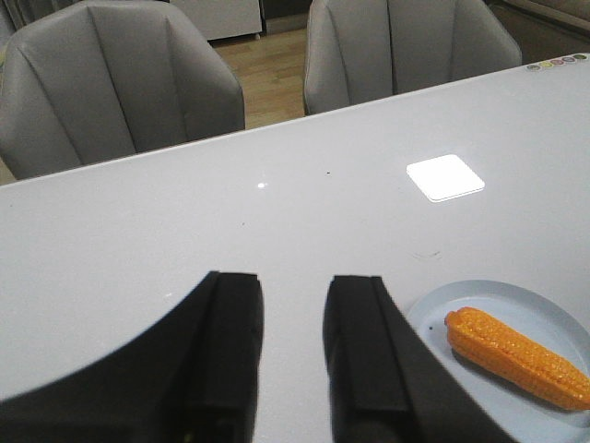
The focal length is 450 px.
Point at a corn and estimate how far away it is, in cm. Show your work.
Position in the image: (477, 336)
Endpoints: (508, 379), (530, 340)
Size in the image = sqrt((530 - 508)^2 + (379 - 340)^2) = 45 px
Real size ≈ 4.1 cm
Depth = focal length * real size / size in the image = 450 * 4.1 / 45 = 41.0 cm
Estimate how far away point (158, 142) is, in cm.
103.6
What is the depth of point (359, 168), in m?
0.716
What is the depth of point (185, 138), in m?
1.037
